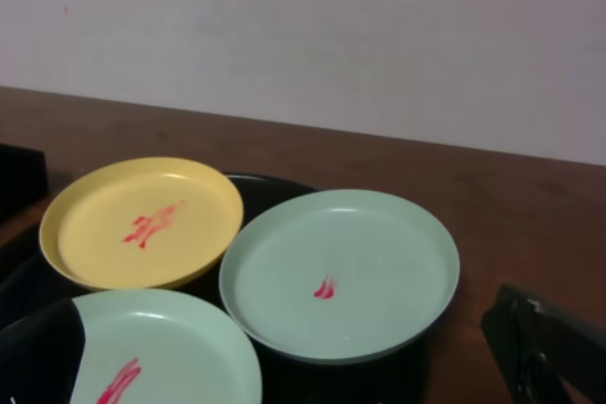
Q1. Are my fingertips within 520mm of the yellow plate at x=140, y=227?
A1. yep

